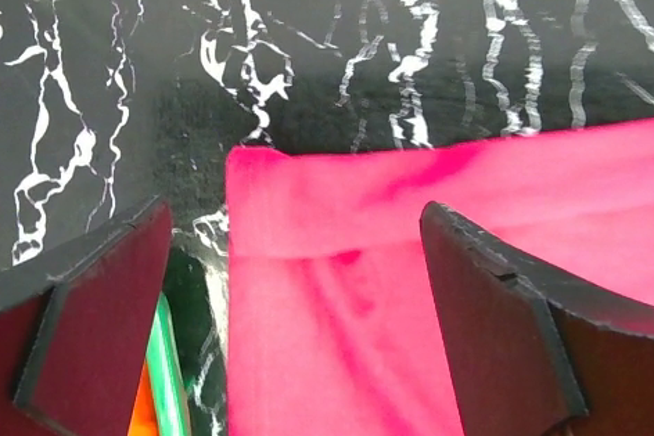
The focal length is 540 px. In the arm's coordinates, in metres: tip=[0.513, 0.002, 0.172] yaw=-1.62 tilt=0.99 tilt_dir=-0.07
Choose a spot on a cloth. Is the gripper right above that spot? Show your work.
Cloth: pixel (338, 384)
Spot straight below the gripper: (290, 216)
Error right in the image ≈ 0.027 m
Error up in the image ≈ -0.091 m
Image right, in the arm's axes = (cos(yaw), sin(yaw)) = (cos(-1.62), sin(-1.62)) = (-0.049, -0.999)
Image up, in the arm's axes = (-sin(yaw), cos(yaw)) = (0.999, -0.049)
Move = error right * image right + error up * image up = 0.027 * (-0.049, -0.999) + (-0.091) * (0.999, -0.049) = (-0.092, -0.023) m
Goal = tip + move = (0.513, 0.002) + (-0.092, -0.023) = (0.421, -0.021) m
Length of the move = sqrt((-0.092)^2 + (-0.023)^2) = 0.095 m
Lined up (within 0.02 m)? 0.095 >= 0.02, so no
